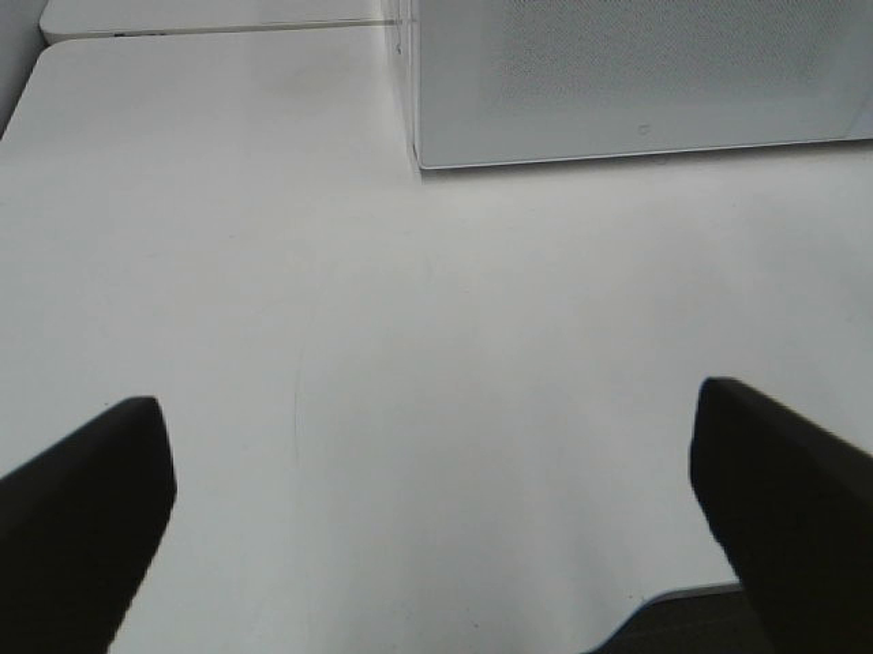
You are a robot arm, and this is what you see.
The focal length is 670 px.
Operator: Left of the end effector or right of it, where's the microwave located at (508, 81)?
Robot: right
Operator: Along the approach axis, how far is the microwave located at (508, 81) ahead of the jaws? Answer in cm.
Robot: about 40.3 cm
